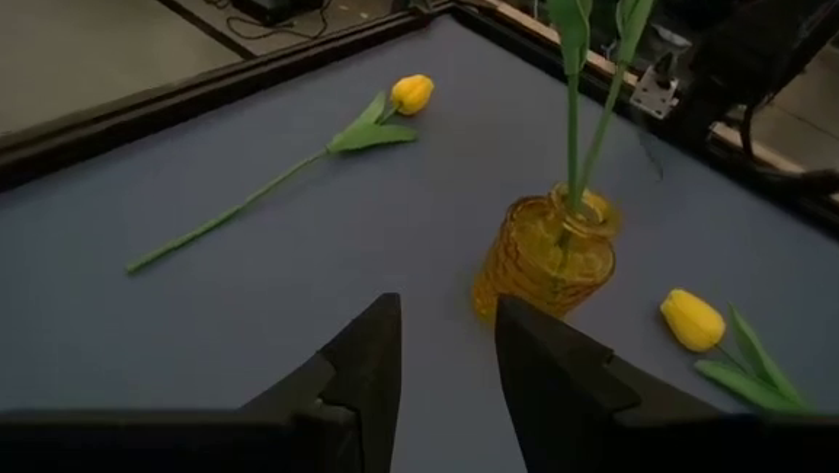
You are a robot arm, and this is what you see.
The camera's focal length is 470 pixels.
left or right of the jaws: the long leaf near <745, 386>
Right.

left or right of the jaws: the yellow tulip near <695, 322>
Right.

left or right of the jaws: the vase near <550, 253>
Right.

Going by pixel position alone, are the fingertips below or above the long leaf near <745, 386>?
Above.

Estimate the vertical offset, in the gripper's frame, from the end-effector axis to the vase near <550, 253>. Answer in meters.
Down by 0.047 meters.

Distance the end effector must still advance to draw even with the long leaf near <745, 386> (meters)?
0.192 meters.

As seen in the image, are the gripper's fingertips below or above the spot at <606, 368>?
Above.

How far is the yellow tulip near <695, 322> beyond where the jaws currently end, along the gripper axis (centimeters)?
21.8 centimeters.

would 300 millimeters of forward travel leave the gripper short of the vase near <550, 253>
No.

